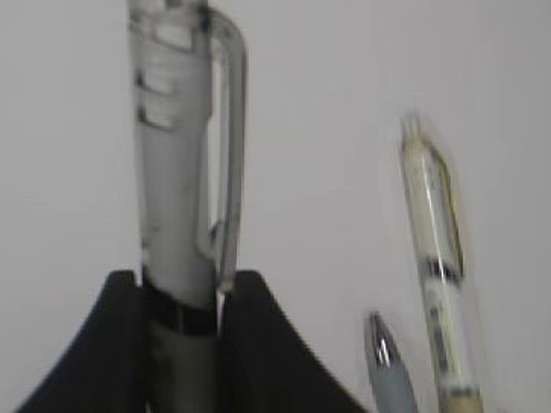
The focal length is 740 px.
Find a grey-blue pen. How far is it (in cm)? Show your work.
Position in the image: (387, 371)
Edges: (373, 396), (410, 385)
Apparent span = sqrt((410 - 373)**2 + (396 - 385)**2) = 39 px
Actual span ~ 1.2 cm
Distance = focal length * actual span / apparent span = 740 * 1.2 / 39 = 22.8 cm
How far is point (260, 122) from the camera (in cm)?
28.4
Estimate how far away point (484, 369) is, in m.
0.252
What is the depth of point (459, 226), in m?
0.272
